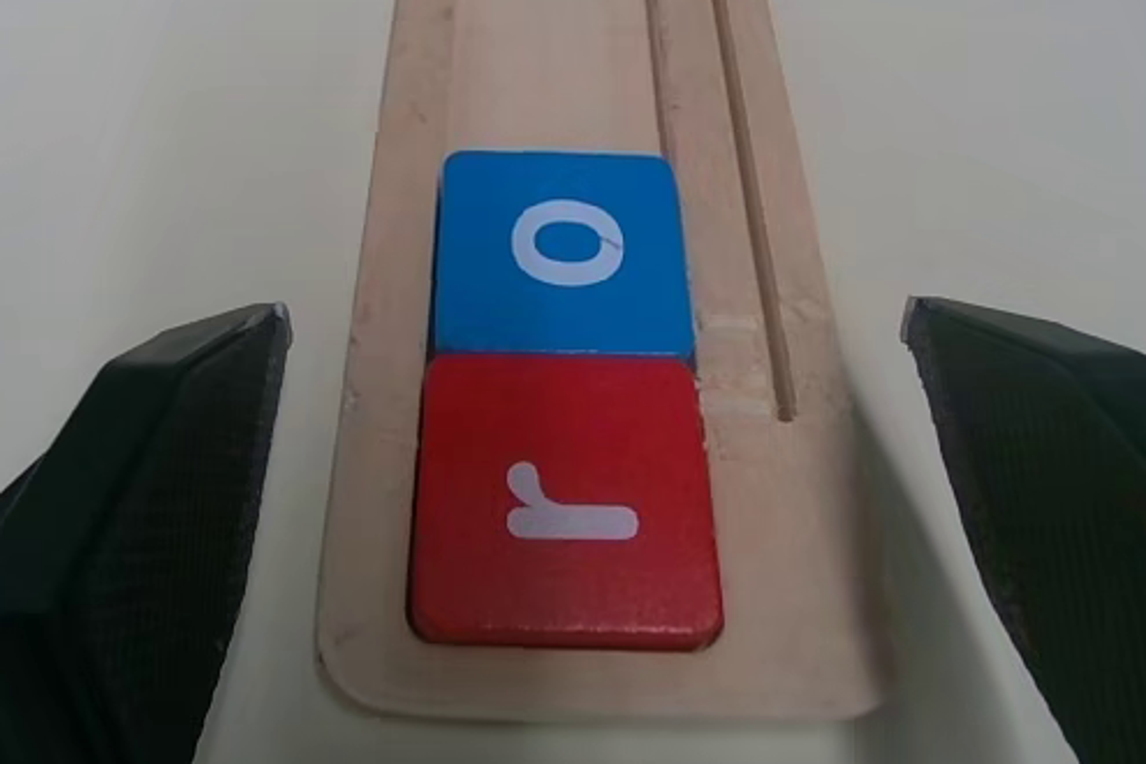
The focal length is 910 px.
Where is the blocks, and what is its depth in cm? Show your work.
Pixel: (568, 498)
Opposite edges: (421, 396), (699, 403)
Size in pixels = √((699 - 421)² + (403 - 396)²) = 278 px
Real size ≈ 3.2 cm
Distance = focal length · real size / size in pixels = 910 · 3.2 / 278 = 10.5 cm
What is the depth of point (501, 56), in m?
0.16
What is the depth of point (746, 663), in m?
0.10
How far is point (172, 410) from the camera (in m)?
0.07
